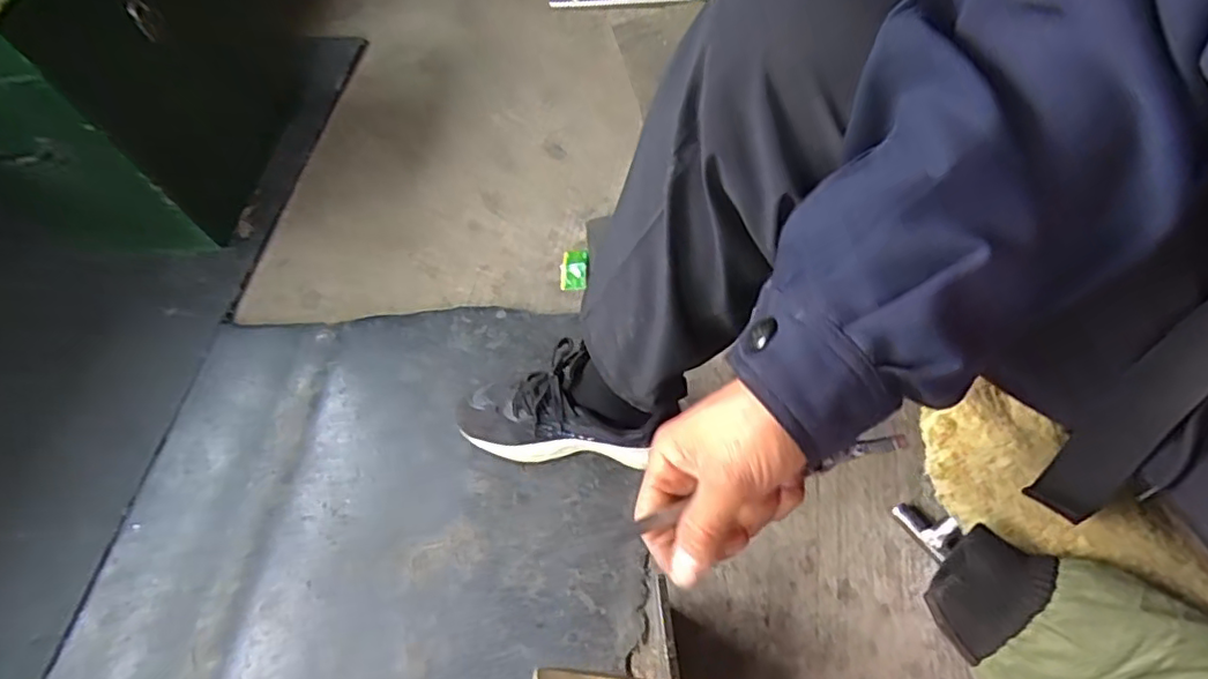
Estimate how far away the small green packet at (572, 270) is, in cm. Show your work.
Opposite edges: (574, 250), (574, 291)
Physical span: about 5.8 cm
Span in the image = 291 - 250 = 41 px
Focal length: about 660 px
Distance = focal length * physical span / span in the image = 660 * 5.8 / 41 = 93.4 cm
